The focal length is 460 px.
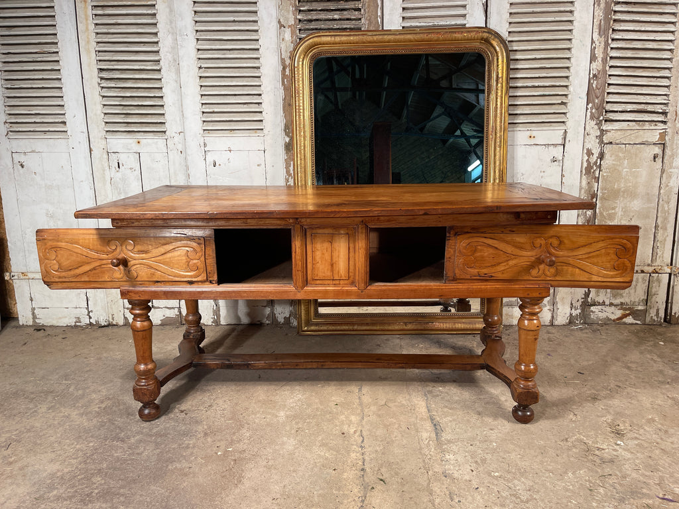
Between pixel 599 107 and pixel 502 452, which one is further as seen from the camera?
pixel 599 107

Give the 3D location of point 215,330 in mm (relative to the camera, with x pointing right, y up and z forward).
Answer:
(-910, -559, 3363)

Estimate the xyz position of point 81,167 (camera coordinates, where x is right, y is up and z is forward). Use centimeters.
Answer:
(-182, 62, 323)

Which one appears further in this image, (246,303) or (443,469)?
(246,303)

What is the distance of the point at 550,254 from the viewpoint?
189 cm

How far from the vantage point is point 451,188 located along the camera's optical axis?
2.53 metres

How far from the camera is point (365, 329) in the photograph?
3.20 m

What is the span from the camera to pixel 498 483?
5.64ft

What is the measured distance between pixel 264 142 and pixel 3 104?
182 centimetres

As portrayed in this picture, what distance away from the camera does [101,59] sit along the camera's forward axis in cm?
309

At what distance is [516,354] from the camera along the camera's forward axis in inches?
112

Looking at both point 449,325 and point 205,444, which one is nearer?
point 205,444

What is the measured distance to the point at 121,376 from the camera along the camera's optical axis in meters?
2.62

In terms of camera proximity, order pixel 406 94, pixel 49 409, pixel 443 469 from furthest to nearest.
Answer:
pixel 406 94, pixel 49 409, pixel 443 469

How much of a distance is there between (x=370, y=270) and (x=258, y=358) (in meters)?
0.86

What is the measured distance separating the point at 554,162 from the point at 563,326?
119 cm

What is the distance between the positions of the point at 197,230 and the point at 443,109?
74.0 inches

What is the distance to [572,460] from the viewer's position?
6.05 ft

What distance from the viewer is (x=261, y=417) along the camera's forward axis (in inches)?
86.0

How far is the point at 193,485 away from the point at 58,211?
8.01 feet

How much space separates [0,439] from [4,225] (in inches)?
77.4

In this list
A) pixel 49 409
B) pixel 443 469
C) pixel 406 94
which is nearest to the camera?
pixel 443 469

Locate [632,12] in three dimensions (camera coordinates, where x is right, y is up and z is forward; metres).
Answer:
(1.92, 1.58, 2.99)
